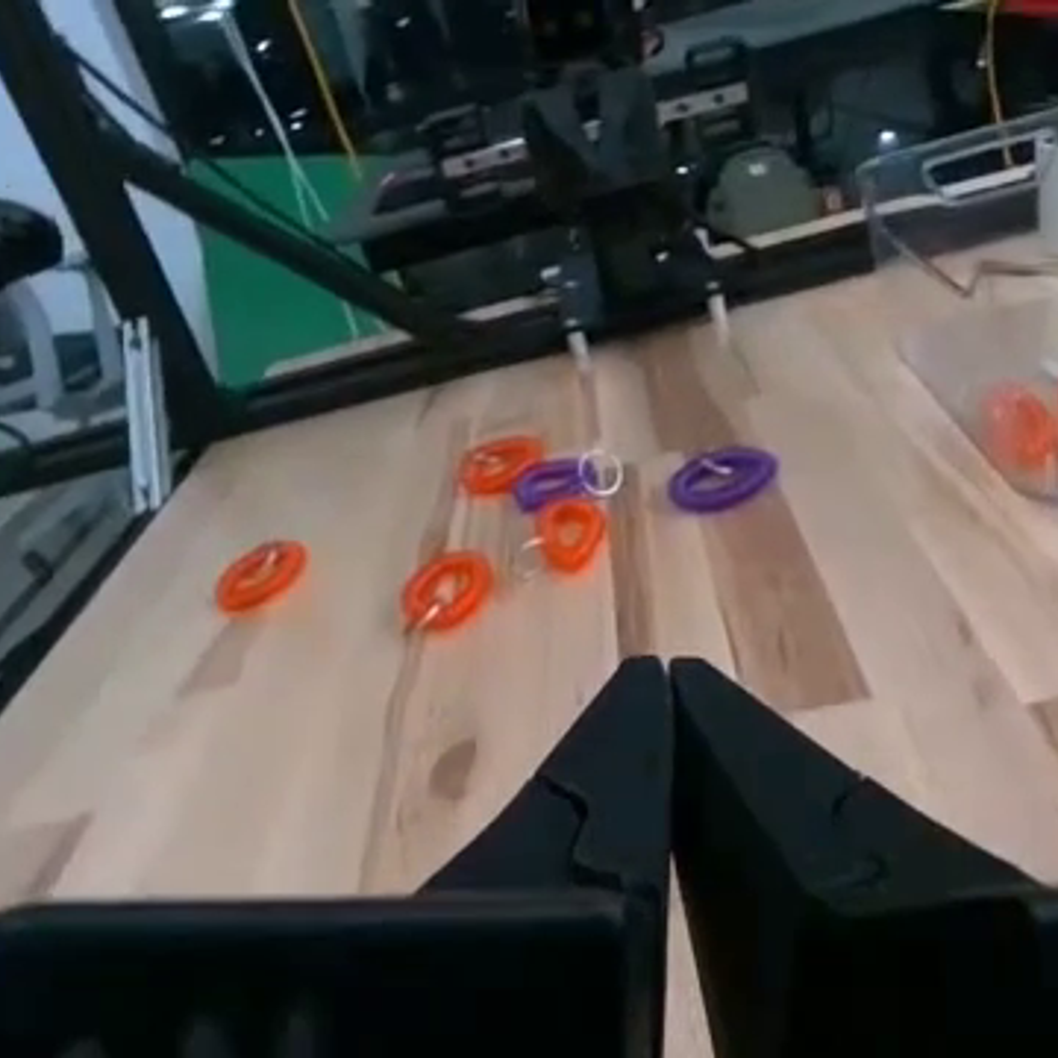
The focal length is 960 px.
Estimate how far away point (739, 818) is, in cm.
7.4
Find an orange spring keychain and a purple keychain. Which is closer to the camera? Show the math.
Orange spring keychain: at (501, 456), depth: about 60.0 cm
Purple keychain: at (724, 474), depth: about 50.2 cm
Comparison: 50.2 < 60.0
Answer: purple keychain
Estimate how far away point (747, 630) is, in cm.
38.8
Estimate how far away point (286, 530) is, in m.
0.603
